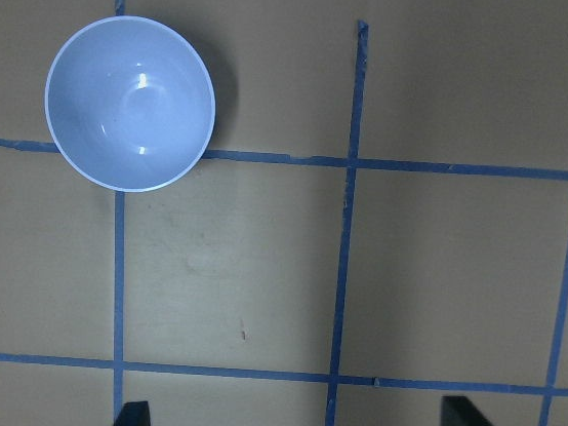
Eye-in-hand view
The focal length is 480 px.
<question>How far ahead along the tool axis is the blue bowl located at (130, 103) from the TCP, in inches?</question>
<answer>approx. 13.1 inches</answer>
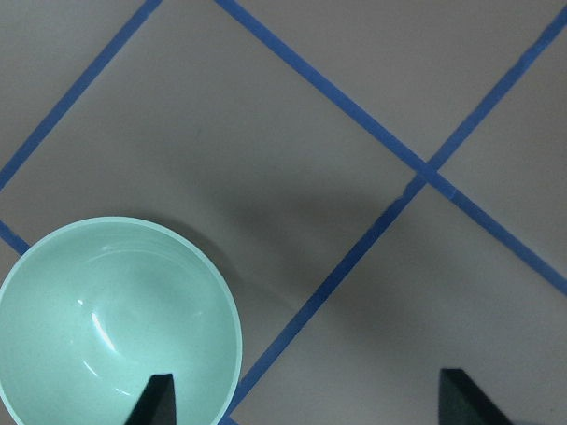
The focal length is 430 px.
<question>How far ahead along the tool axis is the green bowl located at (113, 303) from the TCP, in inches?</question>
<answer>approx. 5.6 inches</answer>
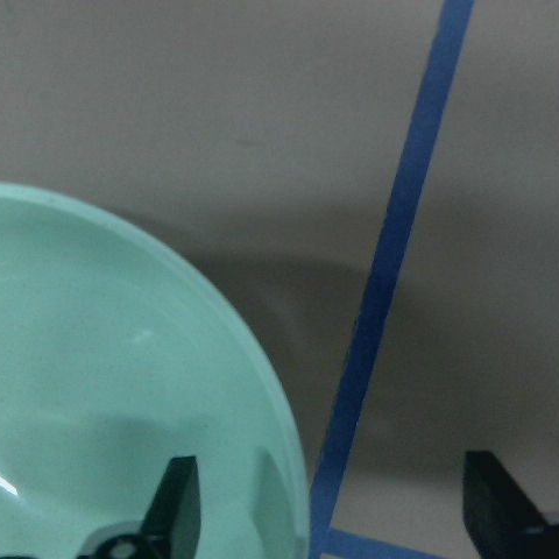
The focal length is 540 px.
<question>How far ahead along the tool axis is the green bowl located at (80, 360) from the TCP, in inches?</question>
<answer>approx. 0.8 inches</answer>
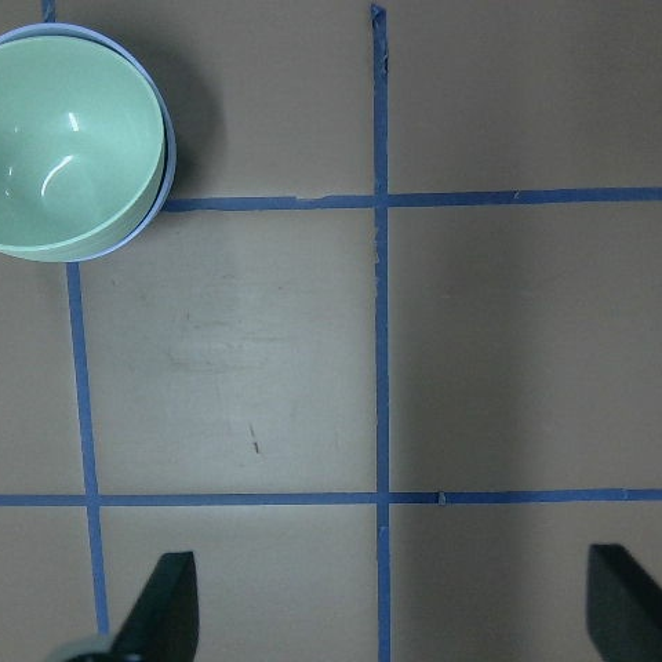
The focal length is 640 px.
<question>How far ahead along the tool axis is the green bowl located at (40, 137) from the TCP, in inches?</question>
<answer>approx. 12.7 inches</answer>
